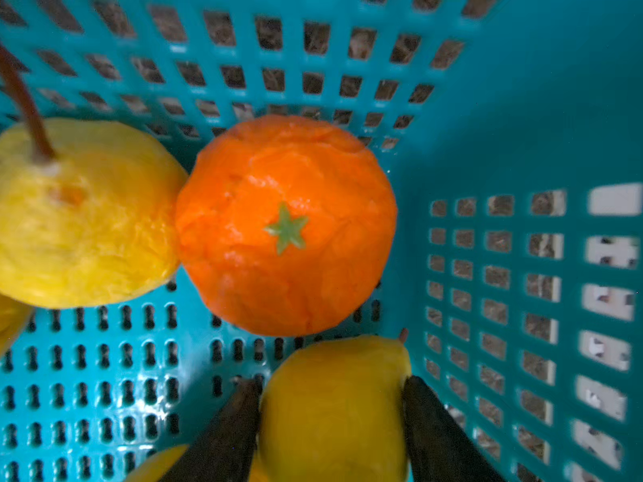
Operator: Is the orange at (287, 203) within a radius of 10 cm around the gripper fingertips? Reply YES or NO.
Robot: YES
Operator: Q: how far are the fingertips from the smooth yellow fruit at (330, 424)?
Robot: About 0.022 m from the smooth yellow fruit at (330, 424).
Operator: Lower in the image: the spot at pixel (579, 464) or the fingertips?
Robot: In the image, the spot at pixel (579, 464) appears lower than the fingertips.
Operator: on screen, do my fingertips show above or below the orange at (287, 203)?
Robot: In the picture, the fingertips are below the orange at (287, 203).
